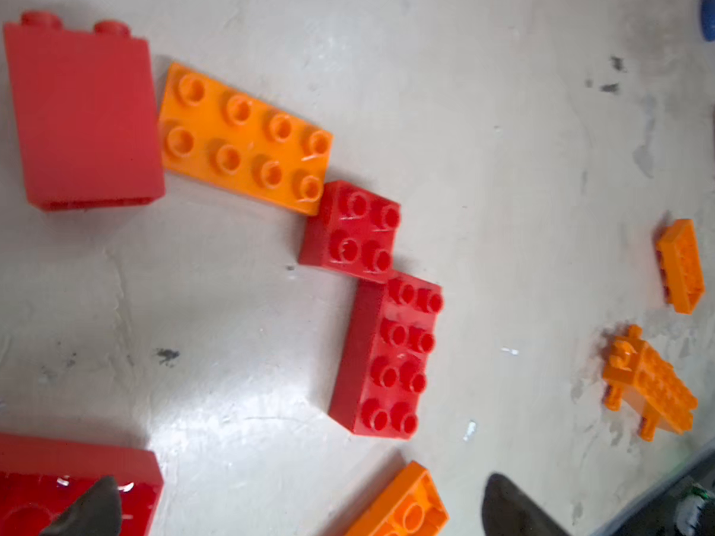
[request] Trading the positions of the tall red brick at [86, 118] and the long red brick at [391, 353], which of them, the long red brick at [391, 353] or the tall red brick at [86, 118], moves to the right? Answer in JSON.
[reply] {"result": "the tall red brick"}
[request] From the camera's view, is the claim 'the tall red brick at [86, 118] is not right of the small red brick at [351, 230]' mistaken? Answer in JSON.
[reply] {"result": "no"}
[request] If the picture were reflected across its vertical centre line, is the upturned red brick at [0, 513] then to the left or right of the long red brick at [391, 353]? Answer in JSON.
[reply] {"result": "right"}
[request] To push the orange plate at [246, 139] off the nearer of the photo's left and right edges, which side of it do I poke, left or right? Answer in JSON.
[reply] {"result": "right"}
